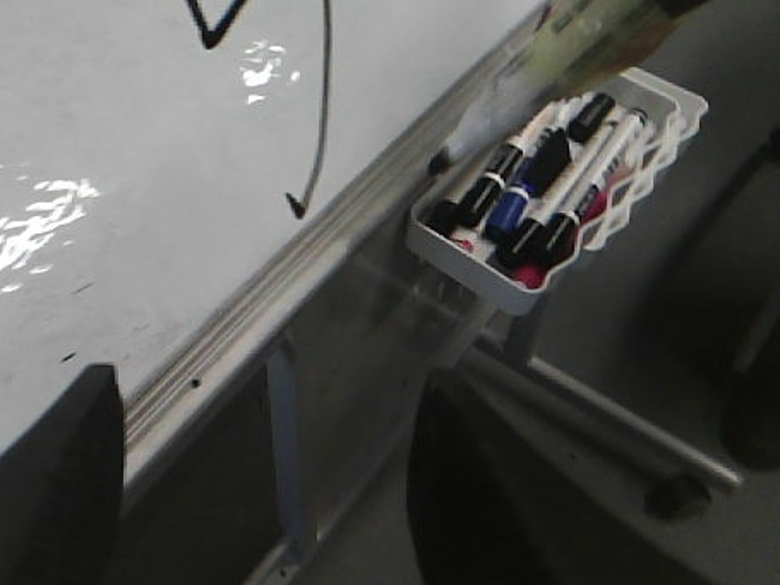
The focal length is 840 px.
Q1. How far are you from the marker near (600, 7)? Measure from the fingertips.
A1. 14.6 cm

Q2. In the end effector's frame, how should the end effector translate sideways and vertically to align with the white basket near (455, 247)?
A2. Right 10.4 cm and down 12.1 cm

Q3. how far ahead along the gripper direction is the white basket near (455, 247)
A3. 32.1 cm

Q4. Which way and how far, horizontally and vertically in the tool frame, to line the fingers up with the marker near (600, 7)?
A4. Right 8.3 cm and up 3.9 cm

